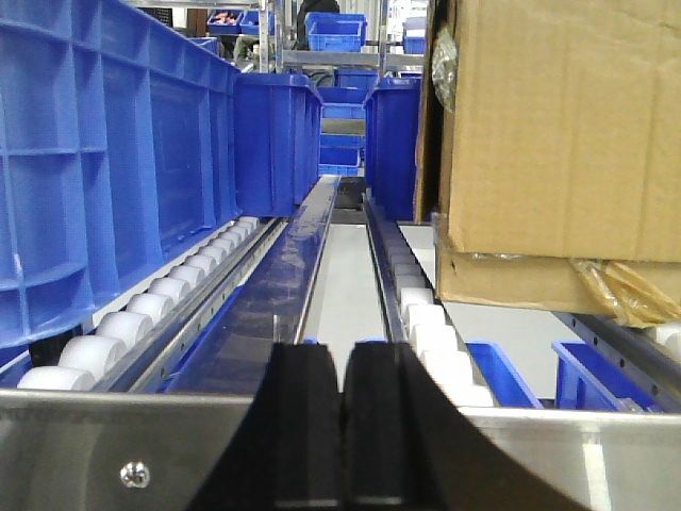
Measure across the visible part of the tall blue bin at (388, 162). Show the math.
Actual span ≈ 16.8 cm
Edges: (386, 216), (393, 78)
Span in the image = √((393 − 386)² + (216 − 78)²) = 138 px
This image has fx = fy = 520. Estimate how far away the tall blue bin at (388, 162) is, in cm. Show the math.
Depth = focal length × actual span / span in the image = 520 × 16.8 / 138 = 63.3 cm
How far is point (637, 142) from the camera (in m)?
0.293
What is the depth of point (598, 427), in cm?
19.2
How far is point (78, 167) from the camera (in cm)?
24.6
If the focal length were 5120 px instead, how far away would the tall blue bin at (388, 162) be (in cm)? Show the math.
Depth = focal length × actual span / span in the image = 5120 × 16.8 / 138 = 623.3 cm
